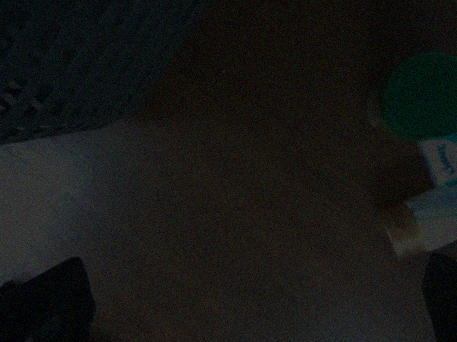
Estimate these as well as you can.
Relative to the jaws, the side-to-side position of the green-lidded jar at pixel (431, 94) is 128 mm to the right.
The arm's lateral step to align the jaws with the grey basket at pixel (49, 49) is 116 mm to the left.
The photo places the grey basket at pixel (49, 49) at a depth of 187 mm.
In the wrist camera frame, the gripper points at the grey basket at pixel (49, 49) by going up.
